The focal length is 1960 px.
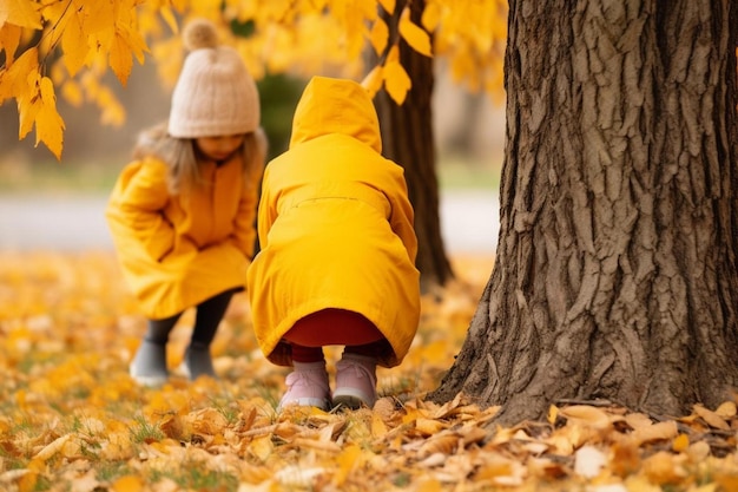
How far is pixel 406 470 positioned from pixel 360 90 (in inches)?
83.4

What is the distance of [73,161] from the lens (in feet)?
140

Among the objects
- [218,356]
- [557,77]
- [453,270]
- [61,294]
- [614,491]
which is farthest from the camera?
[61,294]

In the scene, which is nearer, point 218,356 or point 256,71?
point 218,356

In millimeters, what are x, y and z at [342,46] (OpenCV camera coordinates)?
(-119, -893, 8786)

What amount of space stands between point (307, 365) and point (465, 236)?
19283 millimetres

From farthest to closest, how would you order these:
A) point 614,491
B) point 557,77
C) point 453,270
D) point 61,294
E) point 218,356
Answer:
point 61,294 > point 453,270 > point 218,356 > point 557,77 > point 614,491

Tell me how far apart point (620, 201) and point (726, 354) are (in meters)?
0.49

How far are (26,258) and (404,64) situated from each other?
10178 mm

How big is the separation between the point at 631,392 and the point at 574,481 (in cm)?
72

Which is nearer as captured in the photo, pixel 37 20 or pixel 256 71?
pixel 37 20

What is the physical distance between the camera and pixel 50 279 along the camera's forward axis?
16.8 meters

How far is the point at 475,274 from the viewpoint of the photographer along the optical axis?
15.5 meters

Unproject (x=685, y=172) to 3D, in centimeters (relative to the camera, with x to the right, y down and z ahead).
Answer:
(84, -19, 519)

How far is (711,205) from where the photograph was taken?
5.24m

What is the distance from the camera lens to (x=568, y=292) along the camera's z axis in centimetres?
537

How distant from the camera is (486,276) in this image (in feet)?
50.1

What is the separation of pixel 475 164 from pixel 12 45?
132ft

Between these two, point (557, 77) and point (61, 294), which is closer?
point (557, 77)

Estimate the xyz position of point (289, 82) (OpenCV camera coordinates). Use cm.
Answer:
(-90, -185, 2218)

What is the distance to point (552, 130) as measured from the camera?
5422mm

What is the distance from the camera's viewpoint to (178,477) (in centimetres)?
484

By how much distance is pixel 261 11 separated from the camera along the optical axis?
10713mm
